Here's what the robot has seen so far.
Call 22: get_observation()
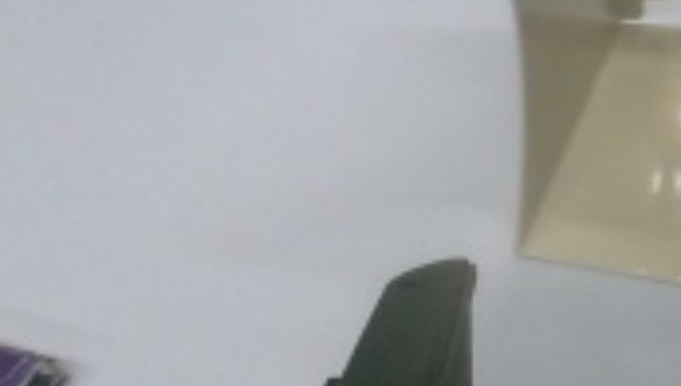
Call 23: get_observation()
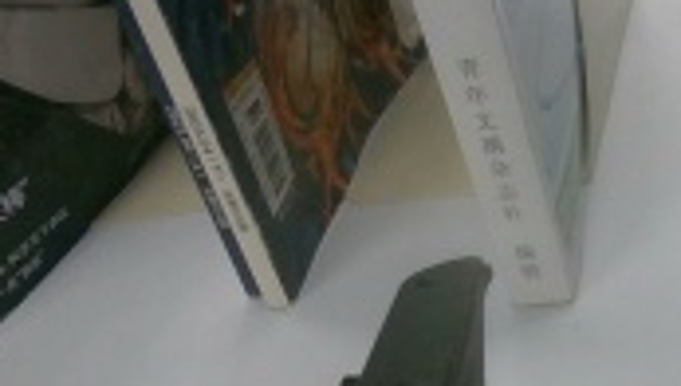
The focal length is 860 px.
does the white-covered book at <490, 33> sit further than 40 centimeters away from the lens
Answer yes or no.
no
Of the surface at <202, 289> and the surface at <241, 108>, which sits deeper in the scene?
The surface at <202, 289> is further.
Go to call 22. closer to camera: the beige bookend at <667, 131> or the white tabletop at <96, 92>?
It's the beige bookend.
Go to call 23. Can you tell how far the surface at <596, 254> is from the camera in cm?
The surface at <596, 254> sits about 22 centimeters away.
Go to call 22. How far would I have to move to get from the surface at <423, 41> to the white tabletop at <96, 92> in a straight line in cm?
Around 14 centimeters.
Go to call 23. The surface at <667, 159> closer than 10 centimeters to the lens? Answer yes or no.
no
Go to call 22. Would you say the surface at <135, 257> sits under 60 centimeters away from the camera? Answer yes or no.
yes
